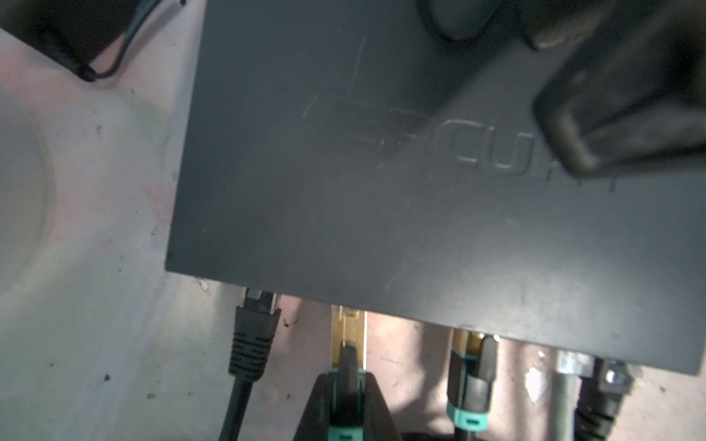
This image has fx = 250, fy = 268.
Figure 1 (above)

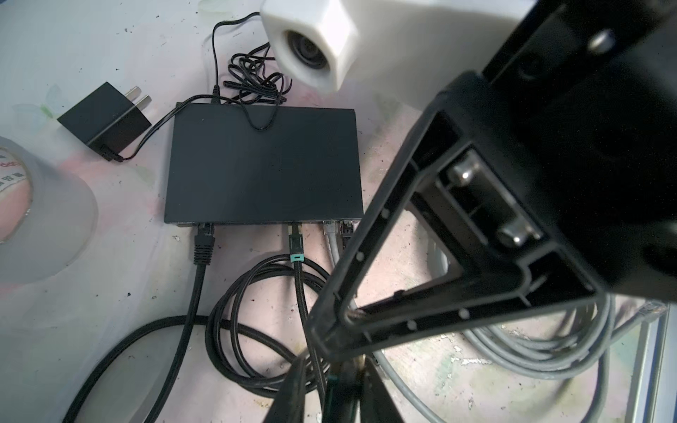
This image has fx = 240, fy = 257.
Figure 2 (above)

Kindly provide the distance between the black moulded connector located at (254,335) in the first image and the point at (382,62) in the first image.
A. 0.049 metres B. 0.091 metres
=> B
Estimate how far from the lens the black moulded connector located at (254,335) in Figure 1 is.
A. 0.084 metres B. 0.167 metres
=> A
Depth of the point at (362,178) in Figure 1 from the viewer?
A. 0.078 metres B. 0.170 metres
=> A
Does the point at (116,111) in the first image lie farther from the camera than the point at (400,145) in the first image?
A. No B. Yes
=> B
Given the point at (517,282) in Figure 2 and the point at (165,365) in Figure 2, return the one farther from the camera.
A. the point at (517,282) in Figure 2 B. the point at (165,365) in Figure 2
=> B
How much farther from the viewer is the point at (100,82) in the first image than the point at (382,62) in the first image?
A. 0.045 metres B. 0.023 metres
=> B
